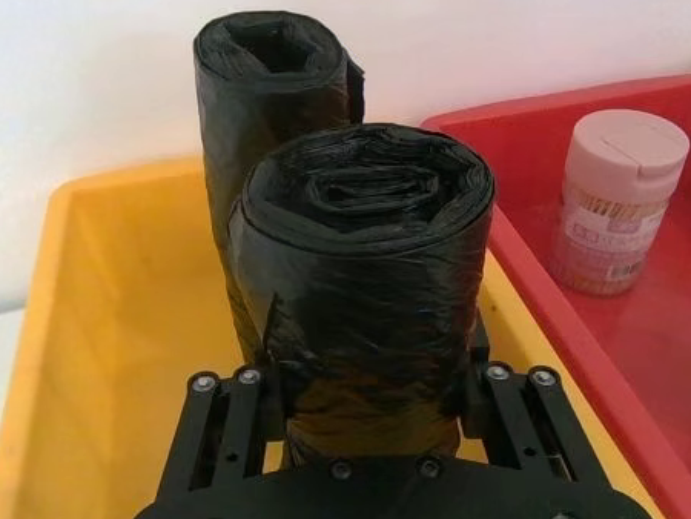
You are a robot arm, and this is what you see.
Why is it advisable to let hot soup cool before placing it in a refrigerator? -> Very hot soup may warm the refrigerator and the other food stored inside it.
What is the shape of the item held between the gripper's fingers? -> It is roughly cylindrical.
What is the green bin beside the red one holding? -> The bin beside the red one is yellow rather than green, and it holds rolls of black plastic.
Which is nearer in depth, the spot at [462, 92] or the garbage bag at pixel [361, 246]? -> the garbage bag at pixel [361, 246]
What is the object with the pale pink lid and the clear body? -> It is a small plastic container that appears to hold toothpicks.
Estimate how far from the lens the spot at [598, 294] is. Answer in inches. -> 12.8 inches
